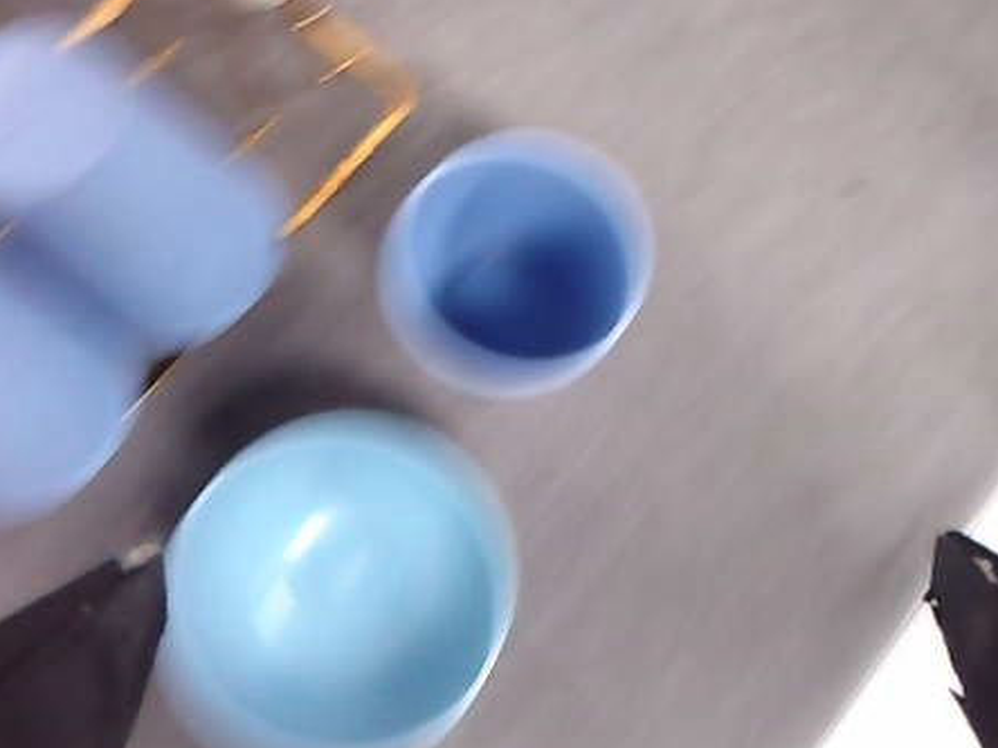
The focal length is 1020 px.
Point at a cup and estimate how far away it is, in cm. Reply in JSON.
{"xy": [518, 254], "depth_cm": 39.4}
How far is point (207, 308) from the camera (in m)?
0.368
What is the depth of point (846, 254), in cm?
45.3
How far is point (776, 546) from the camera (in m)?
0.426
